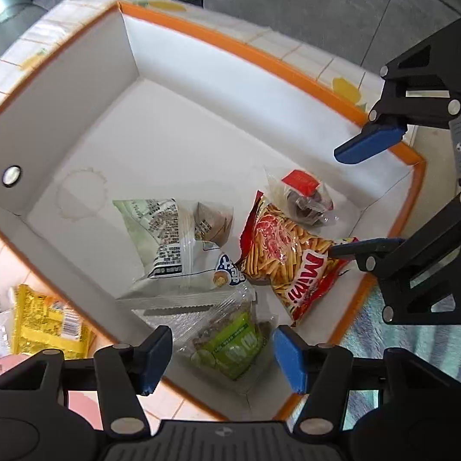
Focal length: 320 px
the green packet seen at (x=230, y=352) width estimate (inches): 1.8
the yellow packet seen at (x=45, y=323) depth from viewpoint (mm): 265
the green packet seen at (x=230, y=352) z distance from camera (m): 0.228
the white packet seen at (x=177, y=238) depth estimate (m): 0.228
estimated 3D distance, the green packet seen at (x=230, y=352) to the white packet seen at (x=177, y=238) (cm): 9.2
